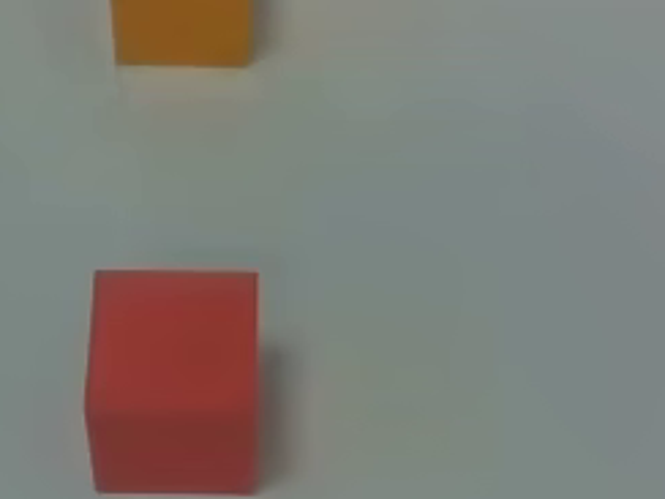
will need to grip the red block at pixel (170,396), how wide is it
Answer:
4.0cm.
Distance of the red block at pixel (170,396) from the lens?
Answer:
38.6cm.
